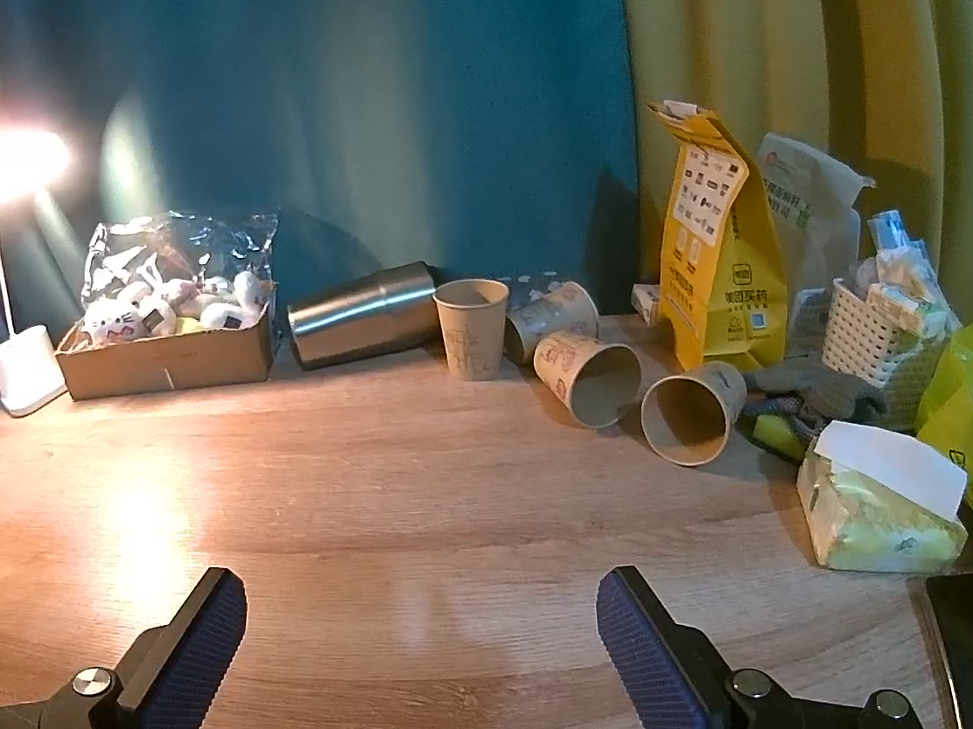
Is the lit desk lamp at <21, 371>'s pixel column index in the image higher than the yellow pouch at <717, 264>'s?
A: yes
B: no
B
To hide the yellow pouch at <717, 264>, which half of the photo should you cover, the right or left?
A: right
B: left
A
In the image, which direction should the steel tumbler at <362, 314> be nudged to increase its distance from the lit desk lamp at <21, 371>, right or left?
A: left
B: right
B
